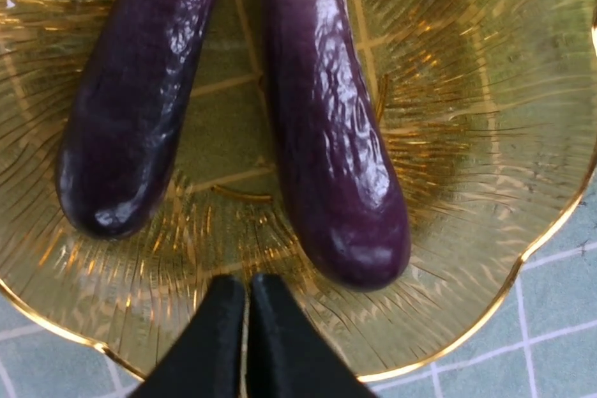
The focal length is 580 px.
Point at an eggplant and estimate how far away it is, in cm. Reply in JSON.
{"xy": [342, 194], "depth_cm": 21.0}
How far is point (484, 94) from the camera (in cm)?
24.5
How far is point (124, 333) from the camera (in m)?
0.229
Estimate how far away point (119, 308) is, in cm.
23.6
